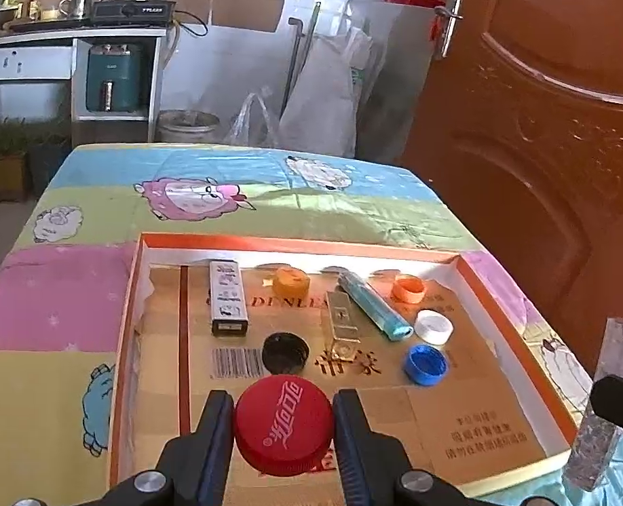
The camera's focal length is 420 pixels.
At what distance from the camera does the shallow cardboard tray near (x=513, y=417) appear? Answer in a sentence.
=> From the viewpoint of this photo, the shallow cardboard tray near (x=513, y=417) is 27.3 centimetres away.
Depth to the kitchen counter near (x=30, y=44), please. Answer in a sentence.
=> The kitchen counter near (x=30, y=44) is at a depth of 114.9 centimetres.
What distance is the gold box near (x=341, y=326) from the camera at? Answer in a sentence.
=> Measured from the camera, the gold box near (x=341, y=326) is 31.0 centimetres away.
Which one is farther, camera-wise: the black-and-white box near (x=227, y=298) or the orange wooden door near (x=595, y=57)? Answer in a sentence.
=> Comparing the orange wooden door near (x=595, y=57) and the black-and-white box near (x=227, y=298), the more distant object is the orange wooden door.
